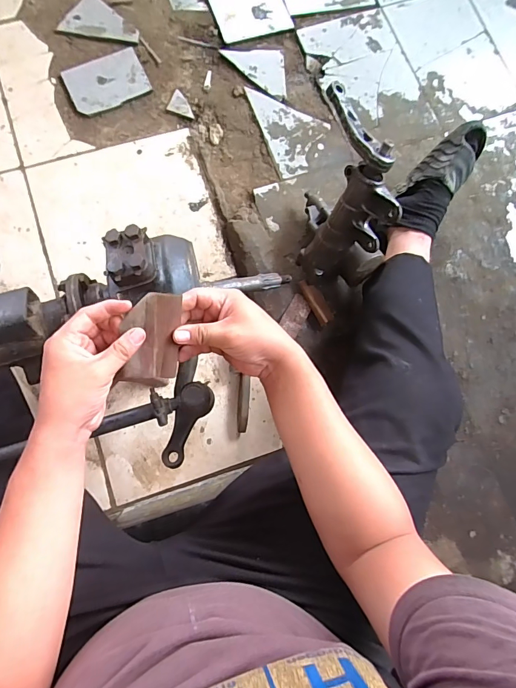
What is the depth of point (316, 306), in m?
0.851
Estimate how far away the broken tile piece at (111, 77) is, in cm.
93.8
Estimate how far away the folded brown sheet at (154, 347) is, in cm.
42.0
